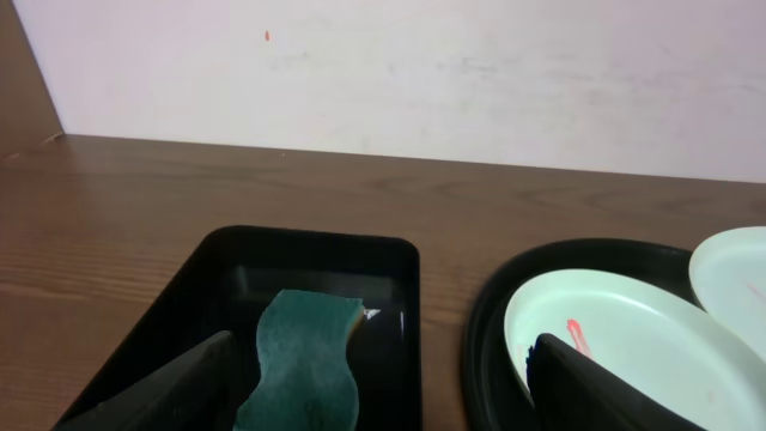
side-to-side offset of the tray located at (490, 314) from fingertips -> About 8.6 cm right, I think.
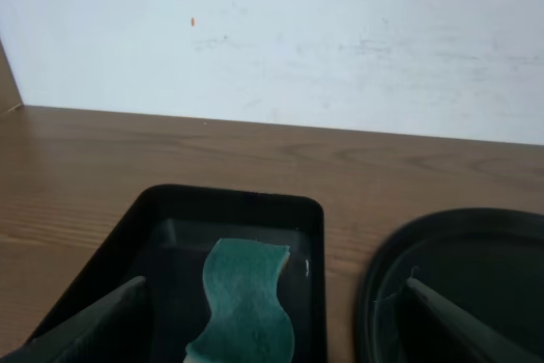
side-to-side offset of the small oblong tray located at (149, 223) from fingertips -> About 13.3 cm left, I think.
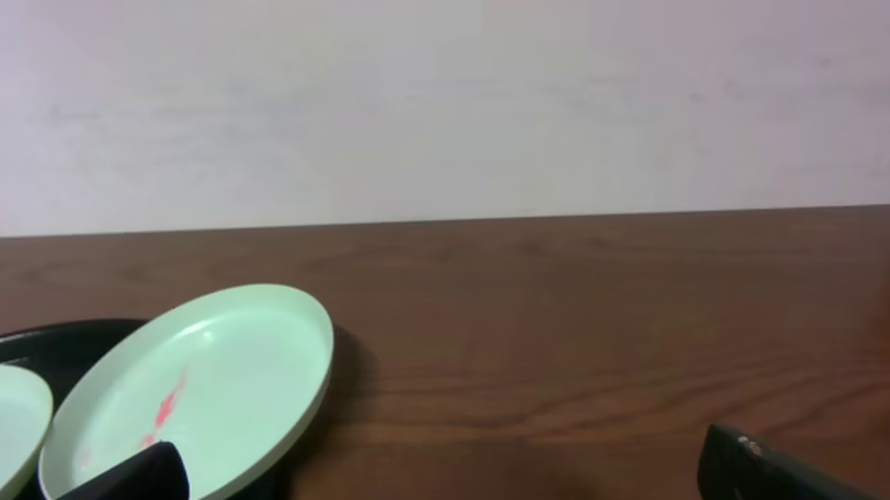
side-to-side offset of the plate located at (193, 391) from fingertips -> About 15.6 cm left, I think.
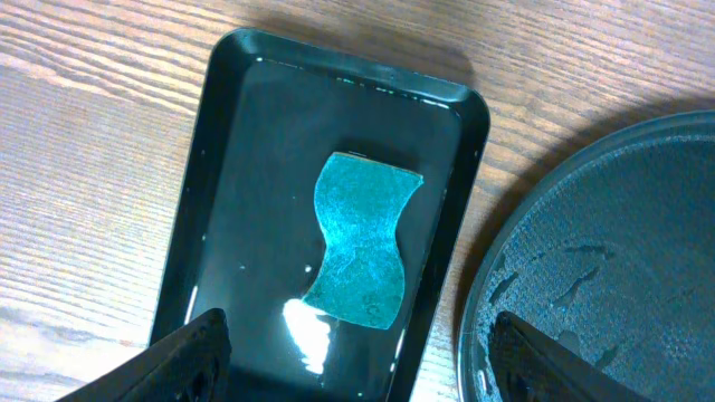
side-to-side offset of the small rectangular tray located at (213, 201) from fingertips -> About 11.3 cm left, I think.
